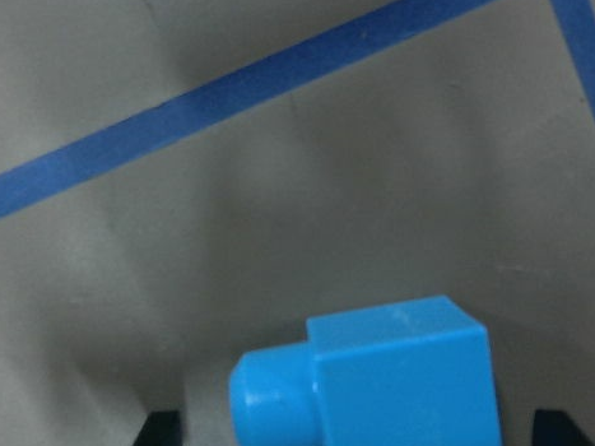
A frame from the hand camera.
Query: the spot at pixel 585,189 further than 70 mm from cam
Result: yes
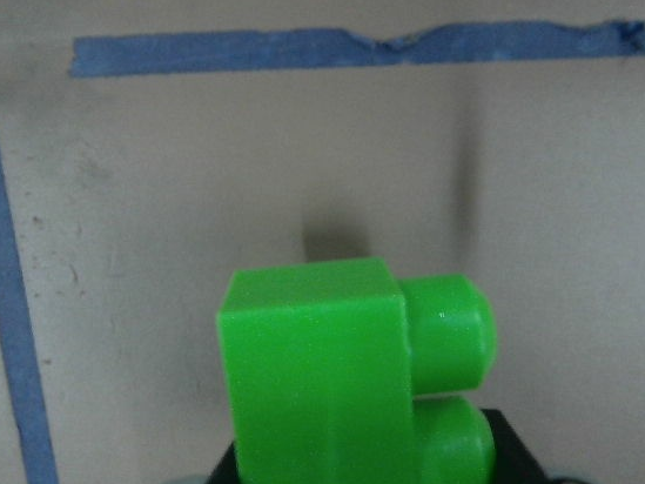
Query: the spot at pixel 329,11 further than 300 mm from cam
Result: no
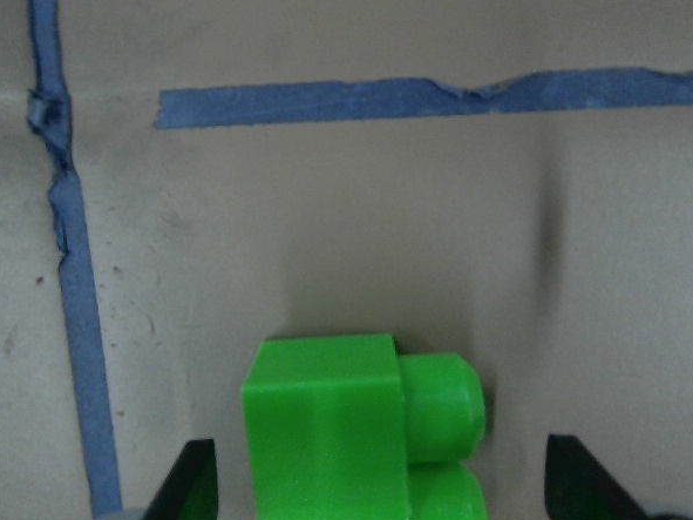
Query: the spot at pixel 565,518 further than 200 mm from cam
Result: no
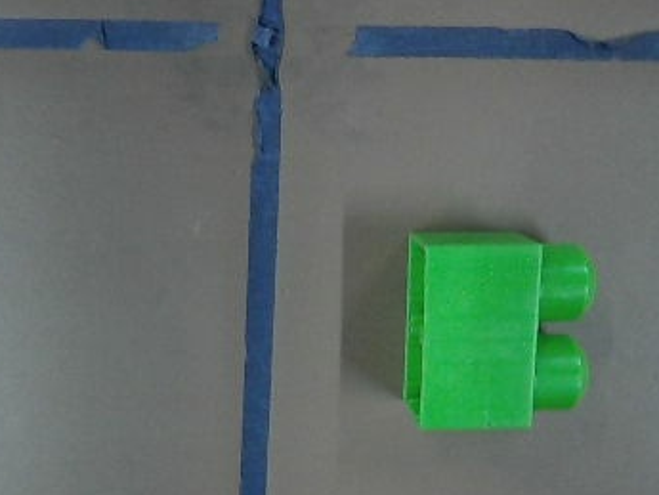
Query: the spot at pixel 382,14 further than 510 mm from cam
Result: no
